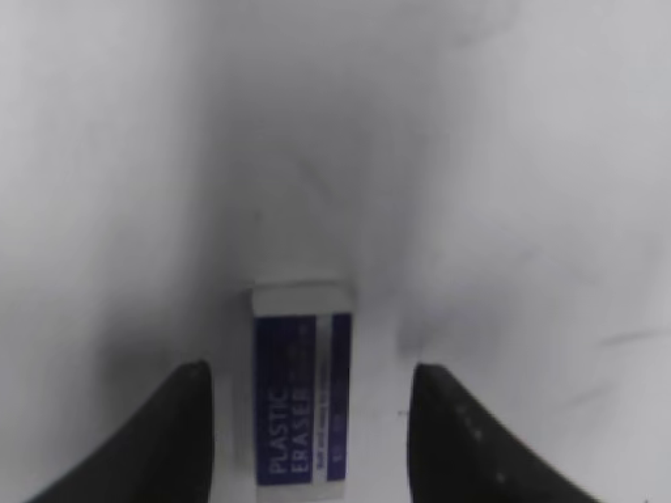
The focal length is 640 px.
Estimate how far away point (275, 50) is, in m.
0.11
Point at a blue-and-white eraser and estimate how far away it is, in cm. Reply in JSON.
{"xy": [301, 321], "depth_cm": 12.3}
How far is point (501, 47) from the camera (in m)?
0.12
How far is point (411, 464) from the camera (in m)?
0.12
